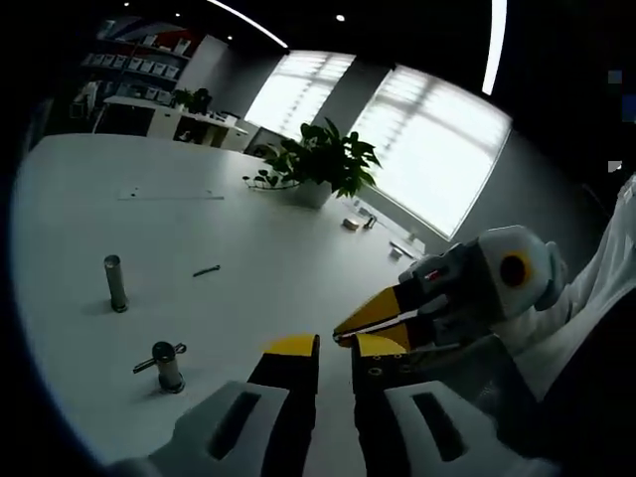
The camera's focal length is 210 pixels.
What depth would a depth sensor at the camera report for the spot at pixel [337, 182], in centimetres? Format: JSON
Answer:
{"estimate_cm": 77.3}
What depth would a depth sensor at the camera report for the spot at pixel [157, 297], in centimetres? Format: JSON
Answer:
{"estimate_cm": 18.4}
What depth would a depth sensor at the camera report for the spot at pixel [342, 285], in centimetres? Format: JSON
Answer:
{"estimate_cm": 45.3}
